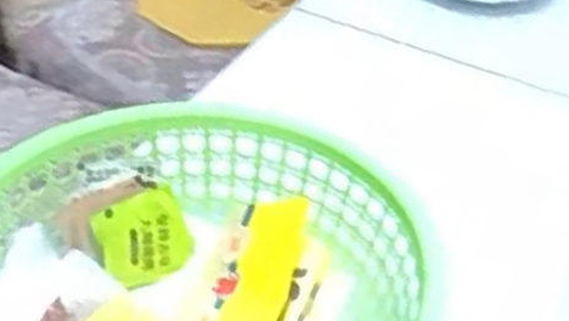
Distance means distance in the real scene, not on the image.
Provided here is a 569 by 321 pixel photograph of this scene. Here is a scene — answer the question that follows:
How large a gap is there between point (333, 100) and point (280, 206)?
0.45 m

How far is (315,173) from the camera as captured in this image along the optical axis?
2.303ft

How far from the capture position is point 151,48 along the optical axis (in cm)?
148.8

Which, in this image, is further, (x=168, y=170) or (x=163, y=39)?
(x=163, y=39)

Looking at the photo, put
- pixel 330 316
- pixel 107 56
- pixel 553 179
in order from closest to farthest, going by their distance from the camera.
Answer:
pixel 330 316 → pixel 553 179 → pixel 107 56

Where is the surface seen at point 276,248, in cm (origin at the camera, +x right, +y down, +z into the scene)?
(-0.5, 6.3, 66.9)

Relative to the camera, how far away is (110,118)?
70.2 cm

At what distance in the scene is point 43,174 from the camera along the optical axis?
0.66 m

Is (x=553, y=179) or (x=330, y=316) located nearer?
(x=330, y=316)

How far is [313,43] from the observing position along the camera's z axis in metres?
1.08

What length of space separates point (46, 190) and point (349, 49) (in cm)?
45.8

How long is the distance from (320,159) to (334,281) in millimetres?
91

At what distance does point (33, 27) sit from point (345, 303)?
40.19 inches

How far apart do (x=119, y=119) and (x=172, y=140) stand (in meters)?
0.04

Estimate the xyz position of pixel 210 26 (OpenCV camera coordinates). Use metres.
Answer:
(-0.129, -0.238, 1.679)

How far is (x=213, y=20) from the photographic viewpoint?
1673 millimetres

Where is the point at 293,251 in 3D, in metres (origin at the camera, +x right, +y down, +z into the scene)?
(0.007, 0.065, 0.666)

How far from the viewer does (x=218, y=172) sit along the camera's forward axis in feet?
2.40

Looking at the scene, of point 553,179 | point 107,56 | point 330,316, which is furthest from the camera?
point 107,56

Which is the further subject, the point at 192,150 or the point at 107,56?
the point at 107,56

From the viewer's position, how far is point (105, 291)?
2.130 feet

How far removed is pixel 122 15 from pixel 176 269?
925mm

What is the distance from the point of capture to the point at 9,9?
1.53 metres
